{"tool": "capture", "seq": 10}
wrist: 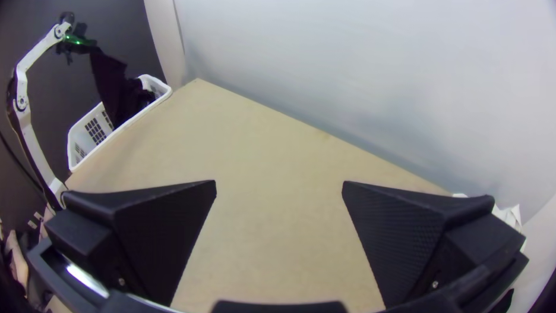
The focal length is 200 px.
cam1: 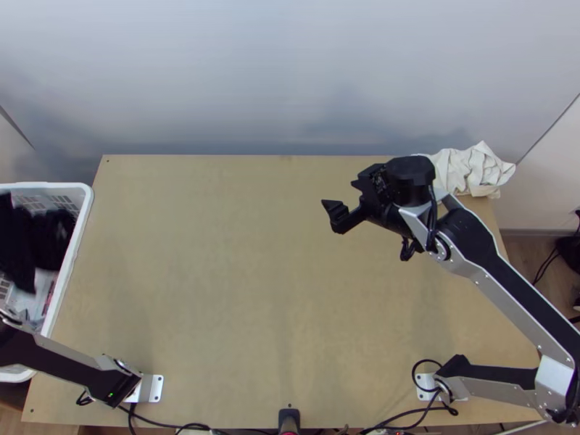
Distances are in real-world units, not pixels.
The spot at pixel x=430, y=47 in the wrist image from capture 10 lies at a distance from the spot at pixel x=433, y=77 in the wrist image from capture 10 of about 0.076 meters.
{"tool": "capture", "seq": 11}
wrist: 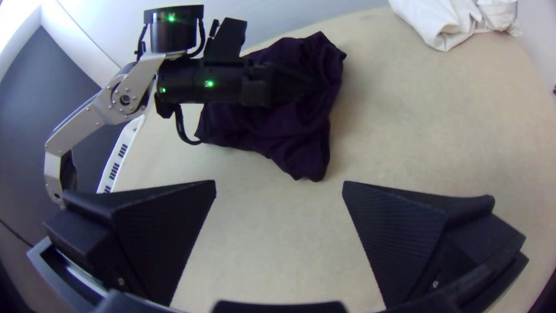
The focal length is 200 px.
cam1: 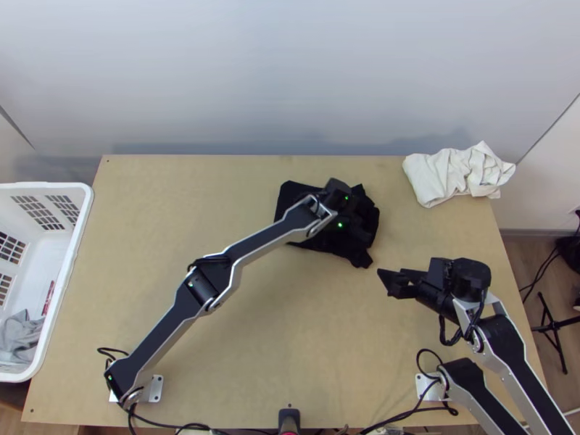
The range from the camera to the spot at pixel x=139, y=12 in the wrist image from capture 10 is 0.962 meters.
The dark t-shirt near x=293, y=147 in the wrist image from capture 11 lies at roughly 0.230 meters from the camera.
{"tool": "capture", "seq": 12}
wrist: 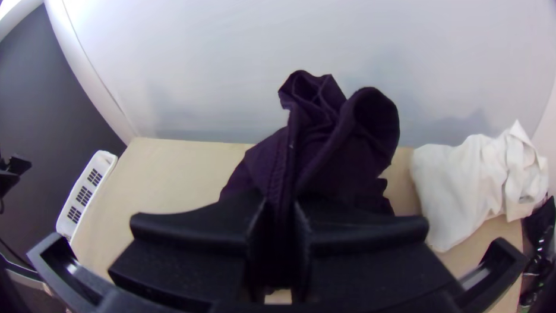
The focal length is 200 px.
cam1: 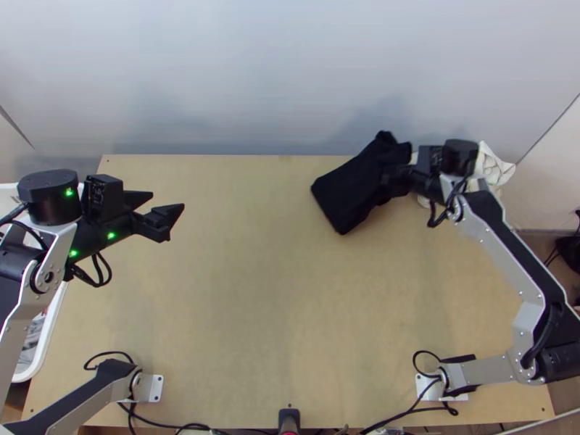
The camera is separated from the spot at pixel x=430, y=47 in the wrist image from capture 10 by 0.311 meters.
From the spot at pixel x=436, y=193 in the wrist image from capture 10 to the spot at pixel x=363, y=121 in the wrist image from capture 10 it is 0.309 meters.
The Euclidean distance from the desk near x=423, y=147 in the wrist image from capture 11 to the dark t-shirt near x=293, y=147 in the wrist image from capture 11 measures 0.150 meters.
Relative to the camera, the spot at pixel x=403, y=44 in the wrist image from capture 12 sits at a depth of 0.288 meters.
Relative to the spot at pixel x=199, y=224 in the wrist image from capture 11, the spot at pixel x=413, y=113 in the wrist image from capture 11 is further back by 0.116 meters.
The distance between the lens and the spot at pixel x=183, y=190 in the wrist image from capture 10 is 0.077 meters.
